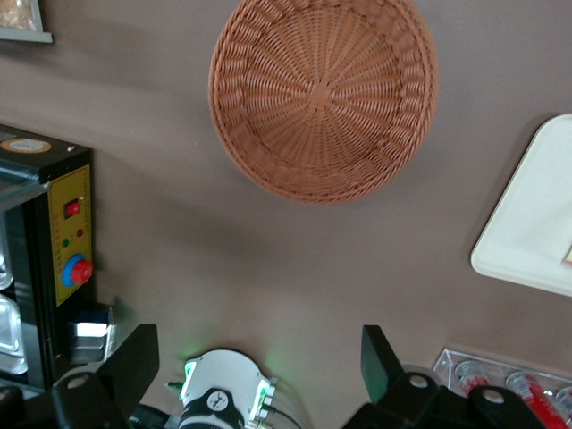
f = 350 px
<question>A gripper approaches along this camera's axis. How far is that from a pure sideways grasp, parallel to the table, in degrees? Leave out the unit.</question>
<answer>64</answer>
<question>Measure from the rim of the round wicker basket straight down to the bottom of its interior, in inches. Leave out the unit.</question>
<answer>1.8</answer>
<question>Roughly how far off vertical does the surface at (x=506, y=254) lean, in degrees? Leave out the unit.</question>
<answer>89</answer>
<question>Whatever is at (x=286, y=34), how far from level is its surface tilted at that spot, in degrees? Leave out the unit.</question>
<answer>1</answer>
